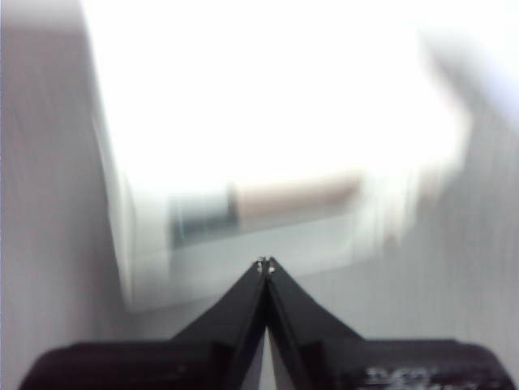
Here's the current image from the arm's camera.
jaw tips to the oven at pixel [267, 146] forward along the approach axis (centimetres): 20.2
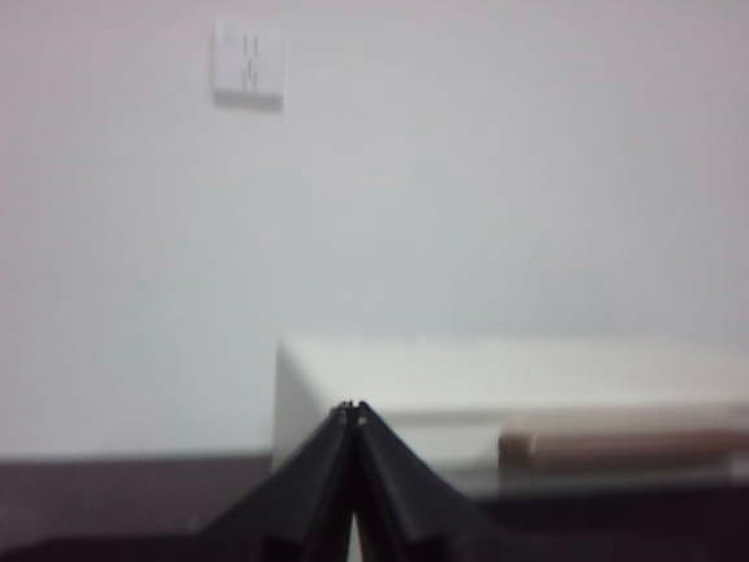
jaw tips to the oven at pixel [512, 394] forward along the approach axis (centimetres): 16.2
